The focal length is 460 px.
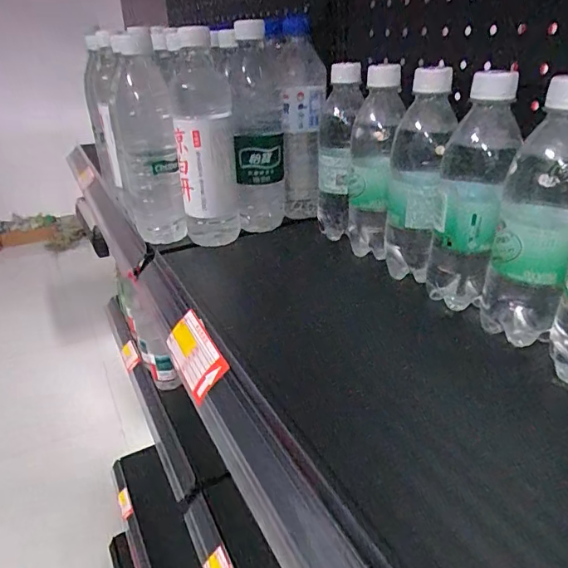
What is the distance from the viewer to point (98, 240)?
223.0cm

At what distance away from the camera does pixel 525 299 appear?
0.34 m

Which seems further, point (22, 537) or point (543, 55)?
point (22, 537)

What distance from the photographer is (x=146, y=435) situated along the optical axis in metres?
2.04

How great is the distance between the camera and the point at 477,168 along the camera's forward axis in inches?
13.90

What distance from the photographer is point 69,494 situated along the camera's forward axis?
81.12 inches

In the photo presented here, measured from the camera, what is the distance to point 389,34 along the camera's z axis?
0.45 metres

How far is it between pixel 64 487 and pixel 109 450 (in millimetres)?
272

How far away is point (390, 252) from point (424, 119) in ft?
0.43

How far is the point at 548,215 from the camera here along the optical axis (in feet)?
1.01

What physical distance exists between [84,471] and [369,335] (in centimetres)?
199.8

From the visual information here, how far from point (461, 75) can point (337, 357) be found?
29.7 cm

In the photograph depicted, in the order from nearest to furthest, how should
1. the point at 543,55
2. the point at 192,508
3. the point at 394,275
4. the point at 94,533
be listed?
the point at 543,55
the point at 394,275
the point at 192,508
the point at 94,533

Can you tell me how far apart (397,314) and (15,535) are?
2.37 meters

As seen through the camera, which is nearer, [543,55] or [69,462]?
[543,55]

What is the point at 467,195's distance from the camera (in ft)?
1.18

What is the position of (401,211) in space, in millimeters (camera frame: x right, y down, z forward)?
(106, -66, 419)

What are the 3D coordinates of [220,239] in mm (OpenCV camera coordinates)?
(-78, -54, 566)

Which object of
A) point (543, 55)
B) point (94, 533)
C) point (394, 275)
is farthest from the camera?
point (94, 533)

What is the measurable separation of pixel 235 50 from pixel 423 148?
0.27 metres

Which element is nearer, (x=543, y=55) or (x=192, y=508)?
(x=543, y=55)

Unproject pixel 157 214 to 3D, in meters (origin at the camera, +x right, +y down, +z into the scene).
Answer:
(-0.150, -0.082, 0.551)

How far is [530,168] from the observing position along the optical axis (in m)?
0.31
